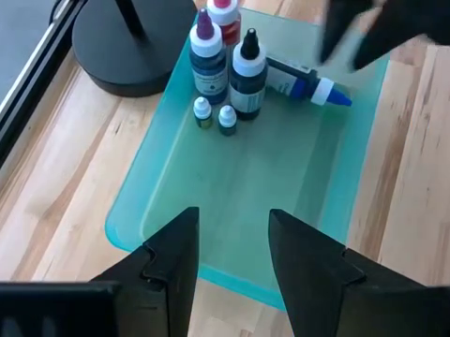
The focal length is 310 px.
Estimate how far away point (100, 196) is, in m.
0.33
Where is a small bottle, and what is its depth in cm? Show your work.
Location: (248, 69)
Edge pixels: (231, 74), (266, 74)
Apparent size = 266 - 231 = 35 px
Actual size ≈ 3.2 cm
Depth = focal length · actual size / apparent size = 310 · 3.2 / 35 = 28.3 cm
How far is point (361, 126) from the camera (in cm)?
32.7
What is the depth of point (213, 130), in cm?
33.8
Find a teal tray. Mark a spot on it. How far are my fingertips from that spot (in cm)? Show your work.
Where the fingertips would meet: pixel (240, 224), depth ≈ 11.0 cm
Teal tray: pixel (286, 167), depth ≈ 32.0 cm
Forward = object depth - fingertip depth = 32.0 - 11.0 = 21.0 cm
Right of the fingertips ≈ 6.8 cm
Down from the fingertips ≈ -2.4 cm
Distance = √(forward² + right² + down²) = √(21.0² + 6.8² + (-2.4)²) = 22.2 cm
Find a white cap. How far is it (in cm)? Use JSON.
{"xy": [202, 109], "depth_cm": 30.2}
